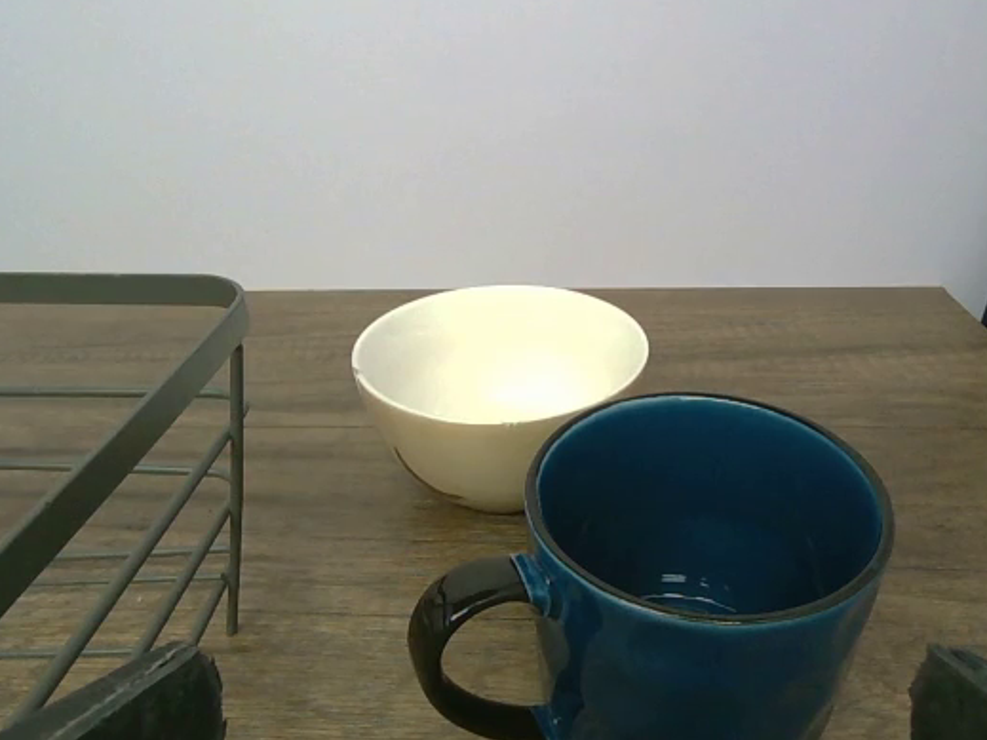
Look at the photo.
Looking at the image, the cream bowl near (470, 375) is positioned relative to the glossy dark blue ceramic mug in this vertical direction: up.
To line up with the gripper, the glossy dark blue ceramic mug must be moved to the left in this image.
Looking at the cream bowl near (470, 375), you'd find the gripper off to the right in this shot.
